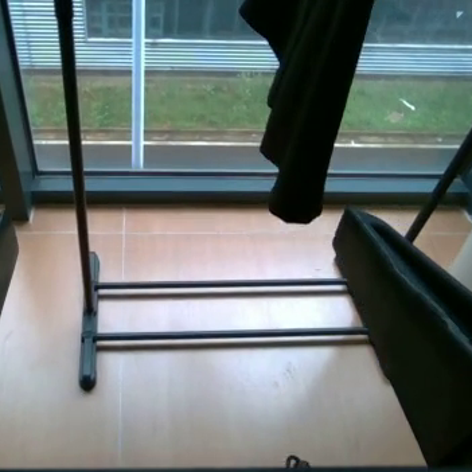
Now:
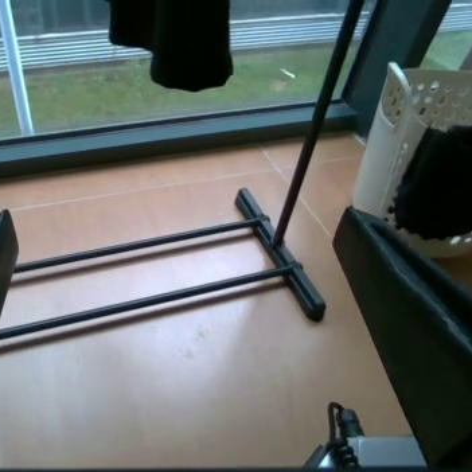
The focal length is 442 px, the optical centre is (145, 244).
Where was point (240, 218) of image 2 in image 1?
[337, 275]
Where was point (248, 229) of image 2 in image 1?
[342, 286]
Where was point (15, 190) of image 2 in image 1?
[147, 216]
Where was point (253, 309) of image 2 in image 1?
[336, 358]
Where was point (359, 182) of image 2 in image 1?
[459, 259]
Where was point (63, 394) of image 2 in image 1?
[173, 397]
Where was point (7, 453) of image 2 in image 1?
[128, 432]
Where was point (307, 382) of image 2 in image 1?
[373, 432]
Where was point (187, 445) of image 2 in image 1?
[265, 460]
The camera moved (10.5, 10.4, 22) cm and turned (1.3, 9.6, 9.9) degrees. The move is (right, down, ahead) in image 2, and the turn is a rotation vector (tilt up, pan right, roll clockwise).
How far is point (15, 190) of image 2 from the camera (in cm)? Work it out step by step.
In image 1: (147, 216)
Lens distortion: small
With the camera's turn undone = (147, 216) rotated by (-1.3, -9.6, -9.9) degrees = (69, 232)
Parallax in x = 69 − 15 = 54 px
Pixels from centre = 69 − 145 = -76 px
Depth = (focal length × move right − pixels from centre × move ahead) ÷ parallax = (442 × 10.5 − (-76) × 22) ÷ 54 = (4641 − (-1672)) ÷ 54 = 6313 ÷ 54 = 116.9 cm
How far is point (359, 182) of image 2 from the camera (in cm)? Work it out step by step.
In image 1: (459, 259)
Lens distortion: too large to triangulate
Estimated depth ≈ 112.5 cm
